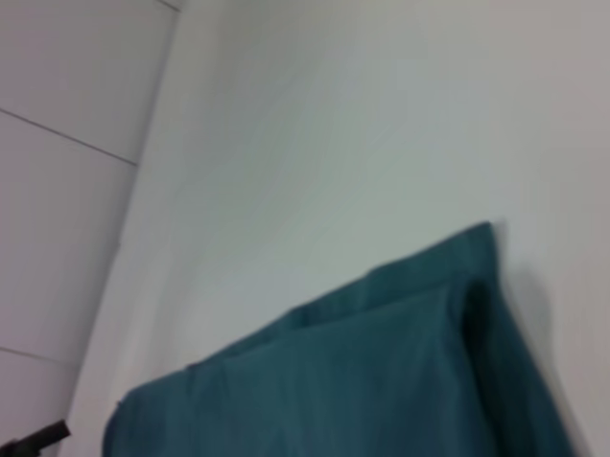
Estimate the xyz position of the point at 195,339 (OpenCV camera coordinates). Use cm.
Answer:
(-11.0, 11.2, 58.5)

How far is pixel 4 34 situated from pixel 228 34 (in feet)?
1.466

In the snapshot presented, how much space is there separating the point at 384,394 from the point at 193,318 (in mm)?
350

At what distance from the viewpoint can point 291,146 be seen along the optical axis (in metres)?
0.550

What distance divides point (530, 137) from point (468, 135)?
0.047 meters

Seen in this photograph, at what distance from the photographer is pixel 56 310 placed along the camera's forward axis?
1001mm

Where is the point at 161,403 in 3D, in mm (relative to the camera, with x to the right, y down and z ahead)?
(-138, 169, 563)

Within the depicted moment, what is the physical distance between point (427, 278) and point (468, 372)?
2.81 inches

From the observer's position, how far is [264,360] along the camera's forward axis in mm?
417

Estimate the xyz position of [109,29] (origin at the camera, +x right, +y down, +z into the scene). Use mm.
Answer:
(-384, -393, 1161)

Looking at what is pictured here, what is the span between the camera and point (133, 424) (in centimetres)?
59.1

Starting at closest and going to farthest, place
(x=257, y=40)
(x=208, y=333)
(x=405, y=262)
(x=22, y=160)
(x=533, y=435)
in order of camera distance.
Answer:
1. (x=533, y=435)
2. (x=405, y=262)
3. (x=208, y=333)
4. (x=257, y=40)
5. (x=22, y=160)

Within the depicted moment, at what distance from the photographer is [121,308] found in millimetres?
868

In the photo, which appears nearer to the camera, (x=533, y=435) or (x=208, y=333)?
(x=533, y=435)

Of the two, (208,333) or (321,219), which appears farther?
(208,333)

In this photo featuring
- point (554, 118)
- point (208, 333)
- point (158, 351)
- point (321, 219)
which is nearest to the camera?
point (554, 118)

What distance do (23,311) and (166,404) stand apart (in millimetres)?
538

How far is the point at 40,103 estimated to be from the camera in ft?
3.467

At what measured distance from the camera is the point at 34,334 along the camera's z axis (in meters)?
0.976

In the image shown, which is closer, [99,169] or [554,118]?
[554,118]

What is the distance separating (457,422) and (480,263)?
0.081m

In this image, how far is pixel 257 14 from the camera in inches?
31.38

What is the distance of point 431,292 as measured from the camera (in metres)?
0.300
